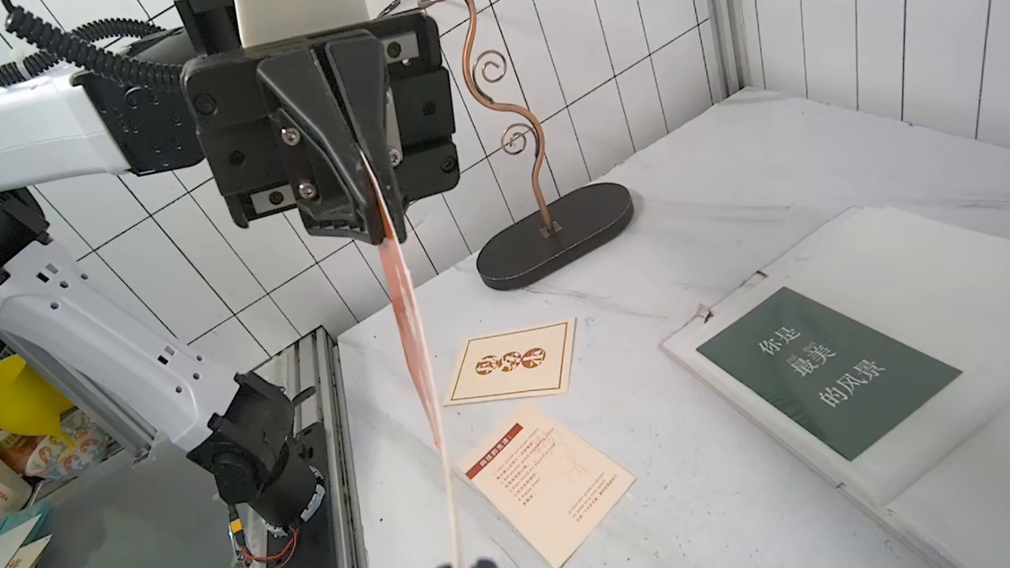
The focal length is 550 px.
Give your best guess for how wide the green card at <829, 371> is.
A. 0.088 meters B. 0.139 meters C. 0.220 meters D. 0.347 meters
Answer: B.
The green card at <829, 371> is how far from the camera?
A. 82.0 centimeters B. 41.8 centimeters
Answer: B.
